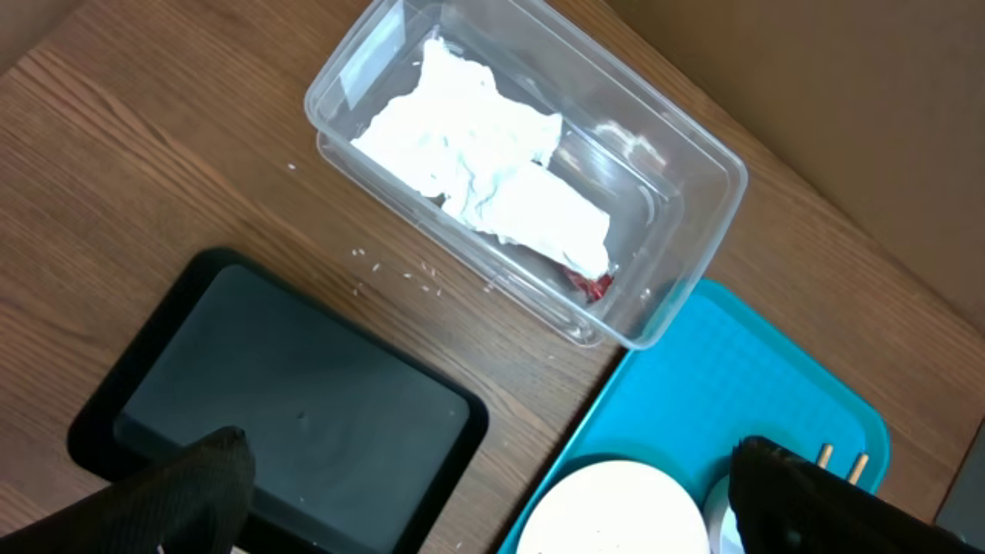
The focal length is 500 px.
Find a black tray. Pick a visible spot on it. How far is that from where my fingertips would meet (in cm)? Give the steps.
Where the fingertips would meet: at (490, 455), depth ~ 9.5 cm
Black tray: at (243, 359), depth ~ 41.5 cm
Forward = object depth - fingertip depth = 41.5 - 9.5 = 32.0 cm
Right of the fingertips ~ -20.9 cm
Down from the fingertips ~ 3.4 cm
Total distance = sqrt(forward**2 + right**2 + down**2) = sqrt(32.0**2 + (-20.9)**2 + 3.4**2) = 38.4 cm
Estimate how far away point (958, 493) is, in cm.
54.5
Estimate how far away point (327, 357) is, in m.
0.429
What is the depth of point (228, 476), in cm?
8.6
